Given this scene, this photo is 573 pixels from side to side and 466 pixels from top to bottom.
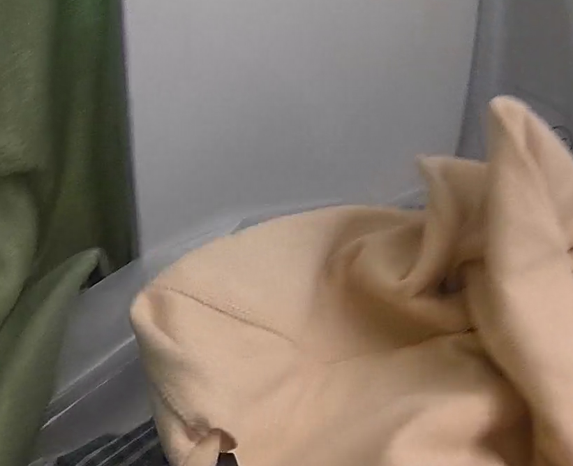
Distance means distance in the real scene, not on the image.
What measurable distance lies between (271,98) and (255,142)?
3.4 centimetres

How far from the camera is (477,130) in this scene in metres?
0.56

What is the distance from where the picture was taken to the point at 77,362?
28.8 centimetres

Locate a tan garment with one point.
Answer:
(401, 380)

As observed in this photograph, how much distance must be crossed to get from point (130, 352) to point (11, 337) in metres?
0.08

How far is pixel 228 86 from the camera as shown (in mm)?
337

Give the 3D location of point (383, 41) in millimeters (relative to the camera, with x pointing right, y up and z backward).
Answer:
(88, 165, -419)

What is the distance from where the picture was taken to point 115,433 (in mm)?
255

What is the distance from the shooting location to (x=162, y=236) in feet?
1.17

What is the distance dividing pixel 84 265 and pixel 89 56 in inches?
5.42

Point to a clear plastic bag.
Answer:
[108,352]

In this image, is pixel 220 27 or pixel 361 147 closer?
pixel 220 27

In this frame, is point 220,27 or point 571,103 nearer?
point 220,27

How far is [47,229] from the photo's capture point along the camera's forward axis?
13.63 inches

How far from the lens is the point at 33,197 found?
333mm

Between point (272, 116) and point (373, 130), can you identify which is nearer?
point (272, 116)

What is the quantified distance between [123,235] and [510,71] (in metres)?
0.46

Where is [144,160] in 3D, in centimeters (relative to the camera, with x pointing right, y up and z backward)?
(-8.8, 4.8, -31.8)

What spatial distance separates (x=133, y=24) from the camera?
27.2 centimetres
